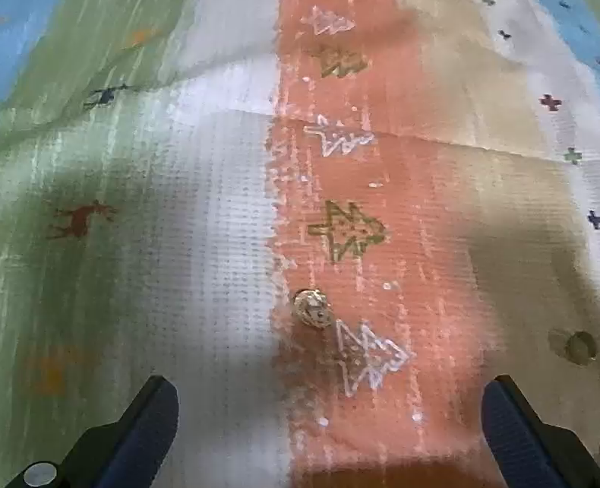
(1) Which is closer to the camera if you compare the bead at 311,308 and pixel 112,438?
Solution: pixel 112,438
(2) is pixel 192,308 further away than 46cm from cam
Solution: no
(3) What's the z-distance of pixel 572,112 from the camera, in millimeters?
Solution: about 344mm
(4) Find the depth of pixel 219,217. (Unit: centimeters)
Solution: about 23.9cm
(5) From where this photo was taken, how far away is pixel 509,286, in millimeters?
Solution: about 249mm
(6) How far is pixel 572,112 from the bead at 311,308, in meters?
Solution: about 0.298m
